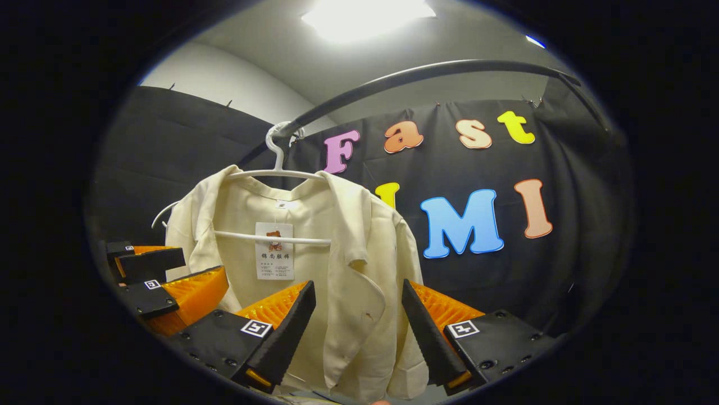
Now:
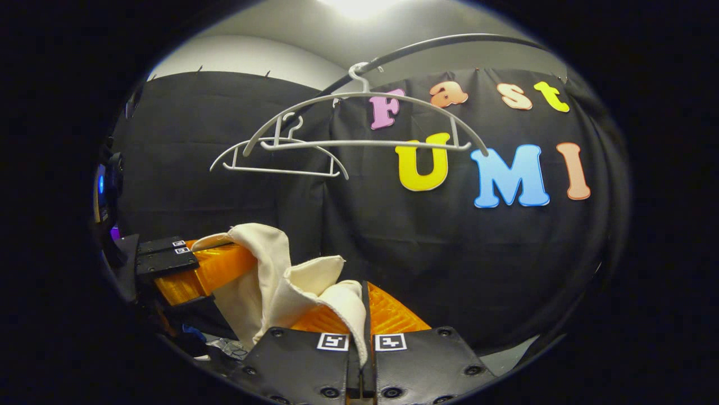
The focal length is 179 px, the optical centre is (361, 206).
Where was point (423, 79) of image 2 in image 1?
[380, 118]
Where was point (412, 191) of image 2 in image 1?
hidden
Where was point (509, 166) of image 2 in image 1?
[460, 215]
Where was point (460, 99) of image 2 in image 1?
[415, 142]
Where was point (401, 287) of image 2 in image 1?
hidden
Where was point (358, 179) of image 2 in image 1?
hidden
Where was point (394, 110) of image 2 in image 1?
[347, 155]
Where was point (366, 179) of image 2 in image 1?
hidden
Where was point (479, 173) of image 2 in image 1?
[429, 224]
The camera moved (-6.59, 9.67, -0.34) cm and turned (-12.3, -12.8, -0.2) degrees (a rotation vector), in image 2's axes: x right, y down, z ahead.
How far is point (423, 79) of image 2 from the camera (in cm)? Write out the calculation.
In image 1: (380, 118)
Lens distortion: too large to triangulate
Depth by eye ≈ 81.4 cm
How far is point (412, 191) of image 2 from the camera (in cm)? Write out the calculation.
In image 1: hidden, so can't triangulate
Depth by eye ≈ 80.4 cm
